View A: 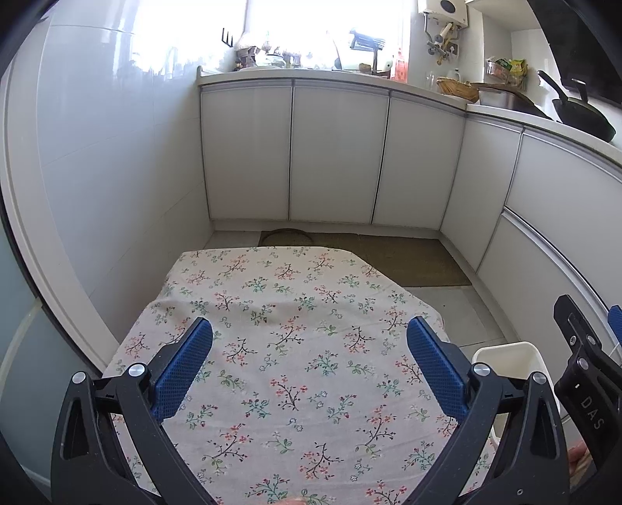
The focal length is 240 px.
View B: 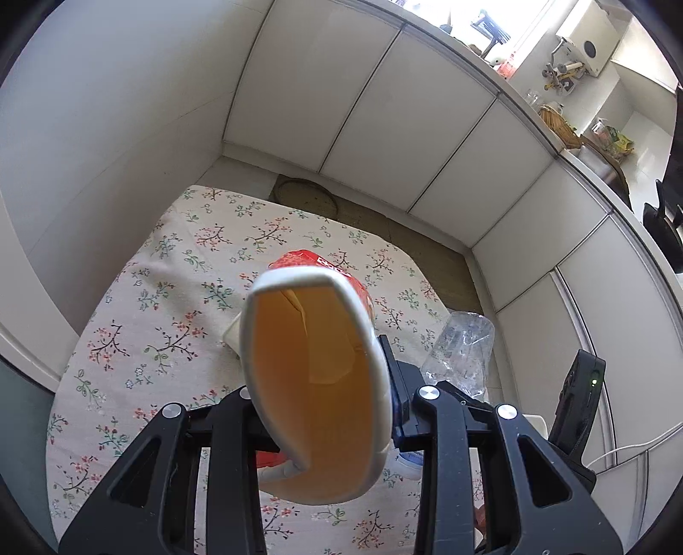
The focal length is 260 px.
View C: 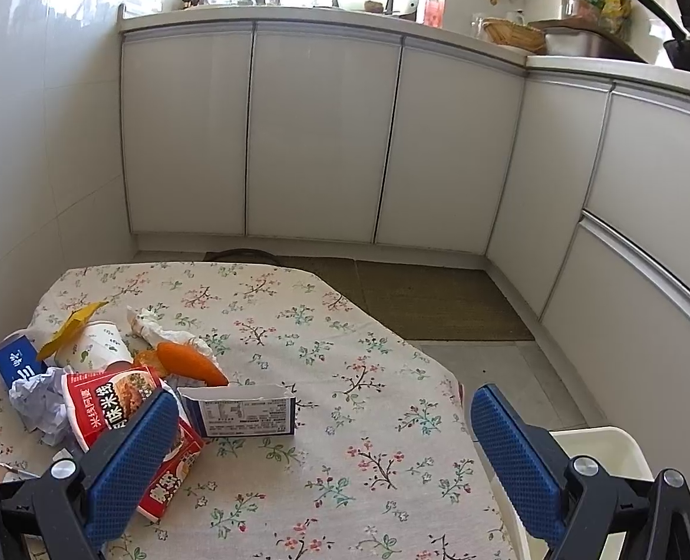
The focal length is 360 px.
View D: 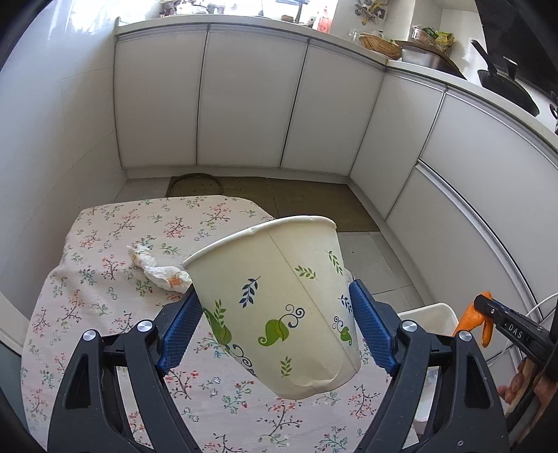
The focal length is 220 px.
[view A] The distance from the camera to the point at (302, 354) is 14.3 inches.
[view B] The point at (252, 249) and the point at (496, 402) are 36.9 inches apart.
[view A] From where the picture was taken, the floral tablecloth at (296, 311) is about 17.0 inches away.
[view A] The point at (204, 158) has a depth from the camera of 36.9 inches.
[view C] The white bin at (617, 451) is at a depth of 13.2 inches.
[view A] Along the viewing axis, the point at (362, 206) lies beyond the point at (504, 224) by 16.5 inches.
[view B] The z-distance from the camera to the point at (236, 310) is 11.4 inches.
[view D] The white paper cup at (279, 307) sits 3.2 inches from the camera.
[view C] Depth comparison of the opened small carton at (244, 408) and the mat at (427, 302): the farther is the mat.
